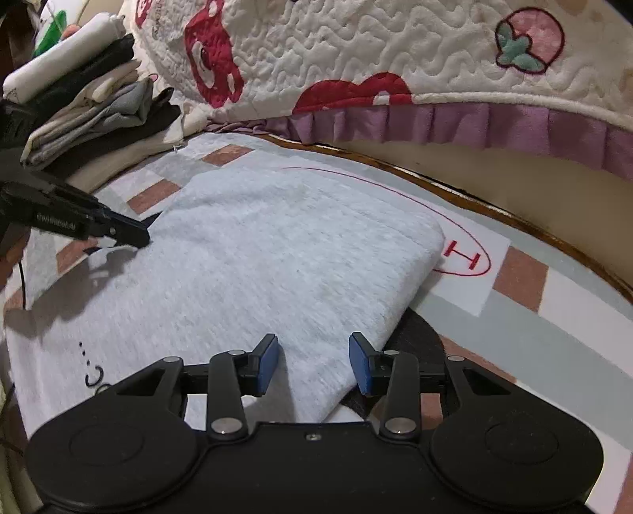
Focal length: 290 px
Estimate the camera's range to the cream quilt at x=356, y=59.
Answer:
272 millimetres
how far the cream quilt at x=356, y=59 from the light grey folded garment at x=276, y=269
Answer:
267 millimetres
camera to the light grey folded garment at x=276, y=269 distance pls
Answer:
198 millimetres
